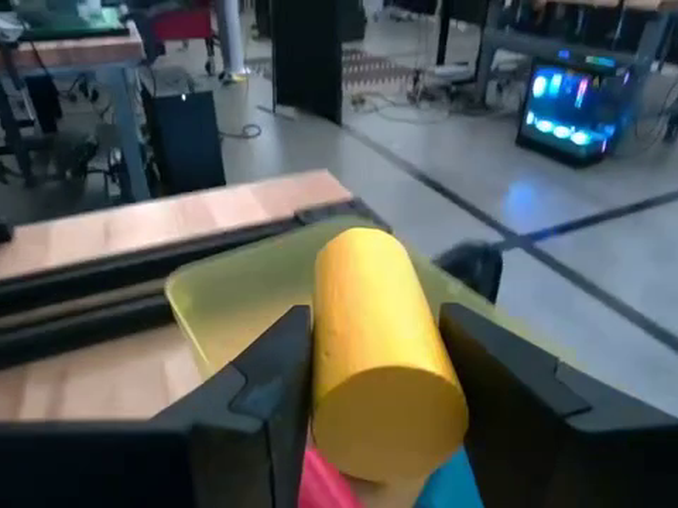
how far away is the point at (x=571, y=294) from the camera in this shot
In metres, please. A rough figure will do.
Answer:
1.65 metres
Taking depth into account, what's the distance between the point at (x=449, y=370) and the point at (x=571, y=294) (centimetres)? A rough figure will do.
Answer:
177 centimetres
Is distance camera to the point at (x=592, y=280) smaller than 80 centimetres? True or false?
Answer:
false
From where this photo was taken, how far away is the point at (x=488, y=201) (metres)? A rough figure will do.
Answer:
2.24 metres
